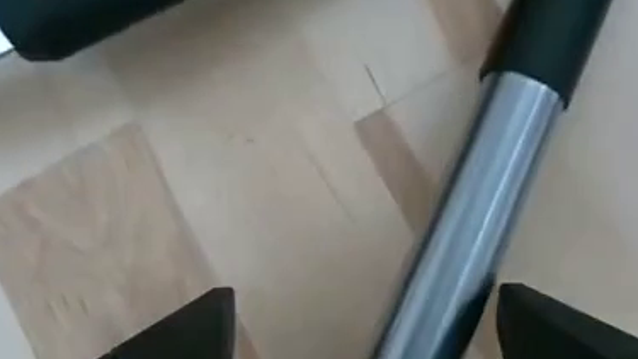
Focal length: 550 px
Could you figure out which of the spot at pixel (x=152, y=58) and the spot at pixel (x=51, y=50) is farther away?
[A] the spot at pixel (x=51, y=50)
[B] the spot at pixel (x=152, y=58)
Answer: B
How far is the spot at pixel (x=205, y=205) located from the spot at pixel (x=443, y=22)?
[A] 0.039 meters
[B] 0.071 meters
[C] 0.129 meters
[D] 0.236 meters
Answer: B
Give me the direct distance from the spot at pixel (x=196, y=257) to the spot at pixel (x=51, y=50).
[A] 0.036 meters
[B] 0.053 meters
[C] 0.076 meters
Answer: B
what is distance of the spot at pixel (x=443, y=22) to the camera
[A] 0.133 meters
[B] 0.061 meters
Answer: A
